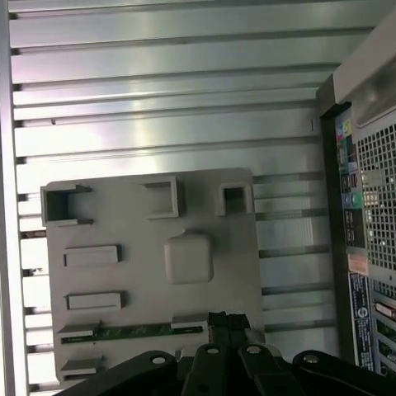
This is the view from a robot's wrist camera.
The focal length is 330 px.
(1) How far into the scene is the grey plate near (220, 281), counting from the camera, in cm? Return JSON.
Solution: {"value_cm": 33.7}
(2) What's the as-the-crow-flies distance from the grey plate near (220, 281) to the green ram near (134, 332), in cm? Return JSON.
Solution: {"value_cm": 9.9}
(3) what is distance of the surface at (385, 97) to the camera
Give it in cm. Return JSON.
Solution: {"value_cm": 24.5}
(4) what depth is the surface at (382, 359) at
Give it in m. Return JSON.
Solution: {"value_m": 0.306}
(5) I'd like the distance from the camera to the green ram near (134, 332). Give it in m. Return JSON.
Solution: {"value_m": 0.320}
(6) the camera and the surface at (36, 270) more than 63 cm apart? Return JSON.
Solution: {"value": false}
